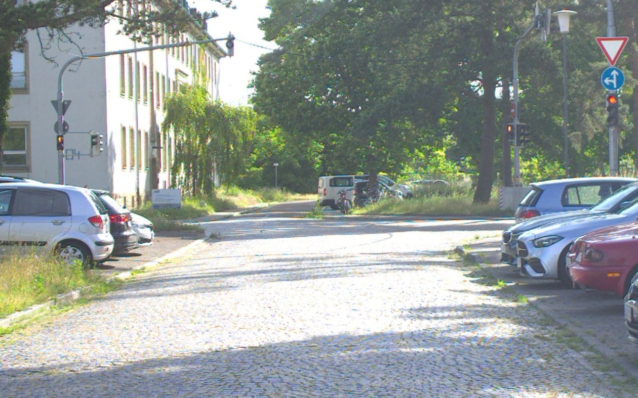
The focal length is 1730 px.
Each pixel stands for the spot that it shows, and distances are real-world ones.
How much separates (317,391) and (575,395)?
1844 mm

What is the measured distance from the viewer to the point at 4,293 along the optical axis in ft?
68.1

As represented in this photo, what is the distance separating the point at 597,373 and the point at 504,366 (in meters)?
0.76

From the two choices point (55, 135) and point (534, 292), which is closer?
point (534, 292)

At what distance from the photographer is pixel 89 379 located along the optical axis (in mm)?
13449

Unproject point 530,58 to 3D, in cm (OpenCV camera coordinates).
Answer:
(805, -529, 6578)

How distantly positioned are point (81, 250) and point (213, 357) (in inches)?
551

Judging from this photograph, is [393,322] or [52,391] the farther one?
[393,322]

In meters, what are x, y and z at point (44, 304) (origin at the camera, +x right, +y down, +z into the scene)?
(-3.38, 1.29, 21.50)

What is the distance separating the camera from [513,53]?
243ft

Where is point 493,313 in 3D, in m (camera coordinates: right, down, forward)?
(1.99, 1.29, 19.64)

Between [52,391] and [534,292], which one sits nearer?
[52,391]

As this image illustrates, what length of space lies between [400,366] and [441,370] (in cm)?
38

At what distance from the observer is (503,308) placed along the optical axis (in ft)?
67.2

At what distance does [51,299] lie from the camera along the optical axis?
21.9 m

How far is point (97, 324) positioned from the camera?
1858 centimetres

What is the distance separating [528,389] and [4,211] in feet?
55.2

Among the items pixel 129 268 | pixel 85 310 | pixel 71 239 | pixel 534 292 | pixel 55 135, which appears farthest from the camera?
pixel 55 135

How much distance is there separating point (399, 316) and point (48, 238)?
10683mm

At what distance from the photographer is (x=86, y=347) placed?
53.0ft

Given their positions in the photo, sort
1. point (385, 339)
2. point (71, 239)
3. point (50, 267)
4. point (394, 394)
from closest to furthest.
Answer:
point (394, 394), point (385, 339), point (50, 267), point (71, 239)

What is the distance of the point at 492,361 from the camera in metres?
14.3

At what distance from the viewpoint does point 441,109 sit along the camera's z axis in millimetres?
73900
